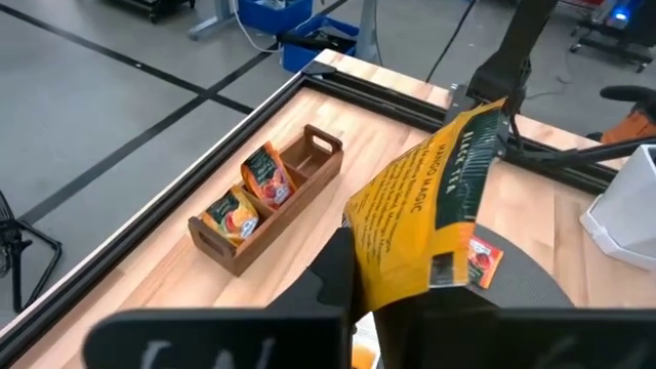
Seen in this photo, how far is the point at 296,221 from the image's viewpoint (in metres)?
0.484

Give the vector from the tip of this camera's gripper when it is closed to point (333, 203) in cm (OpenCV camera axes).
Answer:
(-0.6, 0.5, 40.5)

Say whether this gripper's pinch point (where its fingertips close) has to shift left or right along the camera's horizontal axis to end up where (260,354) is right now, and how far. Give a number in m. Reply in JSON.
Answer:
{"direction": "left", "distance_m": 0.018}

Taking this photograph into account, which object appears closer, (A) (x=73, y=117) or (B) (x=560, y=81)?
(A) (x=73, y=117)

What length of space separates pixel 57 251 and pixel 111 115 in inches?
35.27

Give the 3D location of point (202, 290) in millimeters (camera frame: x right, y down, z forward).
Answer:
(-156, 125, 401)

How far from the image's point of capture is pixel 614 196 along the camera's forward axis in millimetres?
498

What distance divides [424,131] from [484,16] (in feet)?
11.839

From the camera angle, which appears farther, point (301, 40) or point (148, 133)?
point (301, 40)

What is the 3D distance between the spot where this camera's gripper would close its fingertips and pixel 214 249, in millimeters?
336

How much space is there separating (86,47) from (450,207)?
9.663 ft

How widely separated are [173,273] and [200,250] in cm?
4.2

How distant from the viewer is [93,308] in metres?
0.372

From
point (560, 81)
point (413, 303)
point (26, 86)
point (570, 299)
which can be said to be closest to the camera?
point (413, 303)

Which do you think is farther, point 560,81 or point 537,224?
point 560,81

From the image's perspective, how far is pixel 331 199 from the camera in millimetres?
520

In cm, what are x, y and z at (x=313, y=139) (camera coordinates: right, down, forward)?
(-2.9, -7.9, 54.7)

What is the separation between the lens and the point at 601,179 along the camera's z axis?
602mm

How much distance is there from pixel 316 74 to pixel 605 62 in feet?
12.174

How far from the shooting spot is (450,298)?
6.1 centimetres

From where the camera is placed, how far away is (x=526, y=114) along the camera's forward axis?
2.372 m

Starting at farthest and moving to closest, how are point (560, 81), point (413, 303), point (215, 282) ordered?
point (560, 81)
point (215, 282)
point (413, 303)

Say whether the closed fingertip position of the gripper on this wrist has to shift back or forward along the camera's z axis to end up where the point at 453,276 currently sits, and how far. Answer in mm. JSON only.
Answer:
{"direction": "back", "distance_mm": 50}

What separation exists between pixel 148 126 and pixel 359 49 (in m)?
1.420

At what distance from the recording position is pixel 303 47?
225.2 centimetres

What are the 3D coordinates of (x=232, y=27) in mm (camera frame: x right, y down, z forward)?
(-814, -1326, 2723)

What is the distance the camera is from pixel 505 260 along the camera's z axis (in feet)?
1.569
